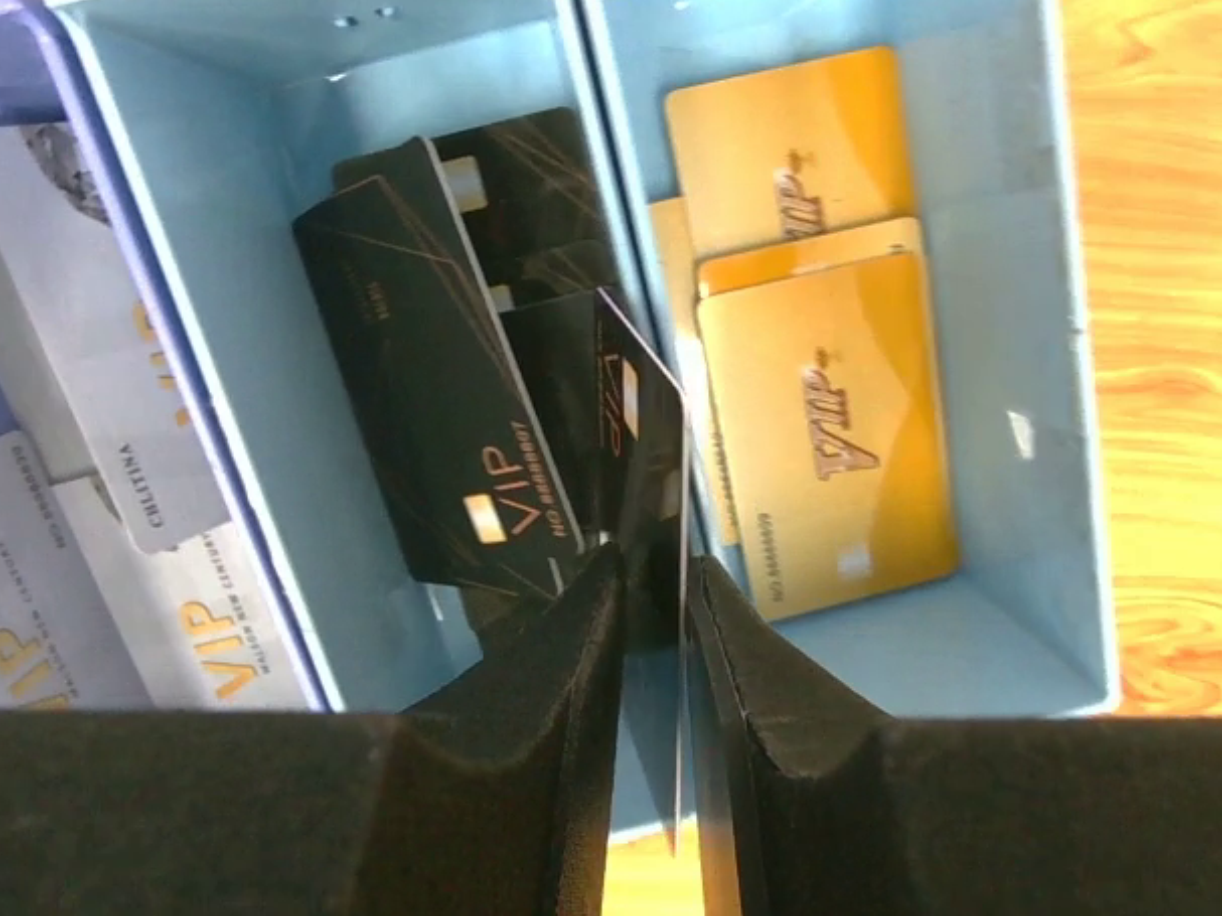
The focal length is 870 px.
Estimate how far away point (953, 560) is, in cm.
22.8
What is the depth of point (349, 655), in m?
0.167
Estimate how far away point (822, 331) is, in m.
0.206
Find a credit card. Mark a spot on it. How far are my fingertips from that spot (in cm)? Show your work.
Where the fingertips would meet: at (655, 575), depth ≈ 14.9 cm
Credit card: at (818, 345), depth ≈ 20.7 cm
Forward = object depth - fingertip depth = 20.7 - 14.9 = 5.8 cm
Right of the fingertips ≈ 3.8 cm
Down from the fingertips ≈ -4.7 cm
Distance = √(forward² + right² + down²) = √(5.8² + 3.8² + (-4.7)²) = 8.4 cm
